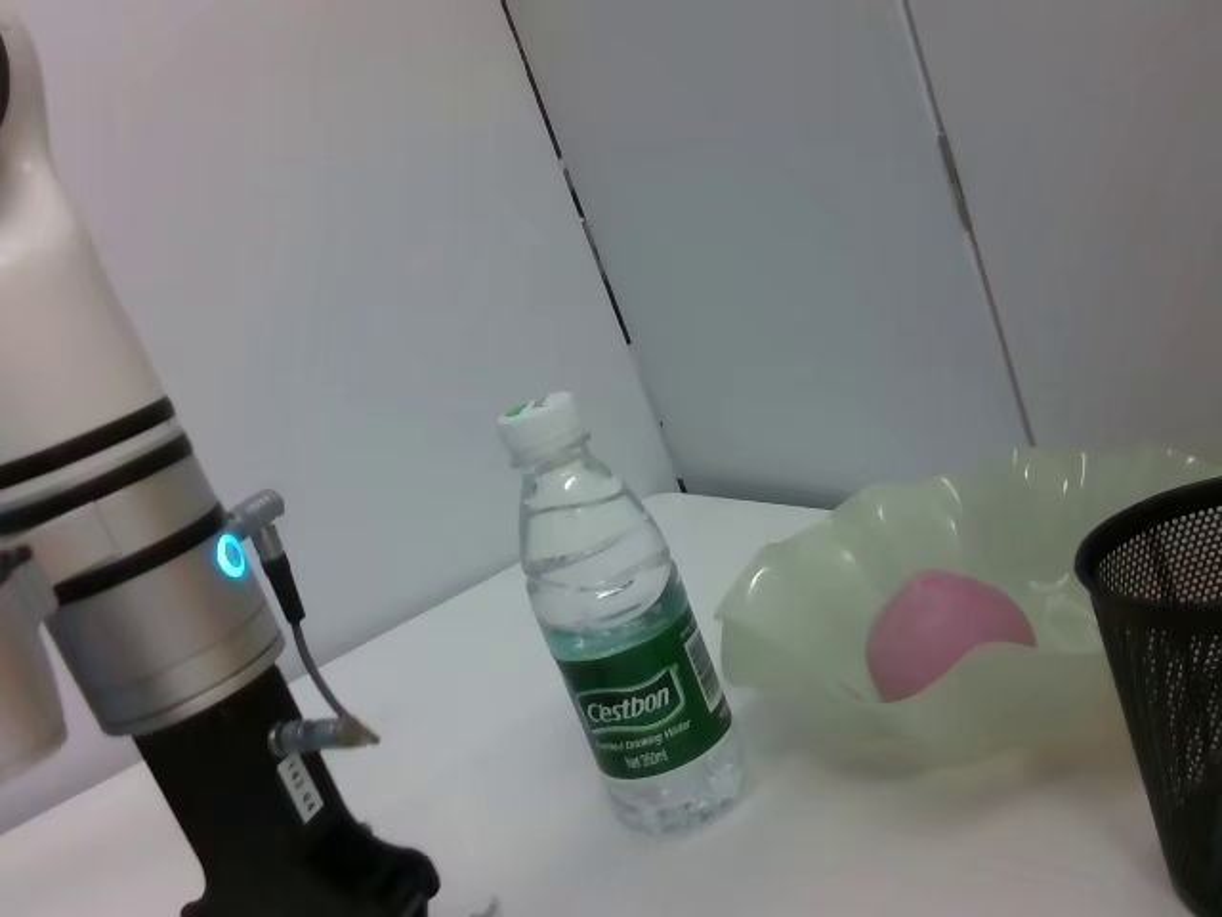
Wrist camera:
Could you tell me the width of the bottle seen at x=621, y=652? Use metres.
0.059 m or so.

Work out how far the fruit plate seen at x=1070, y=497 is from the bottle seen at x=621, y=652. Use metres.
Around 0.237 m, point to point.

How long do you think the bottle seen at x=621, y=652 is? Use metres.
around 0.180 m

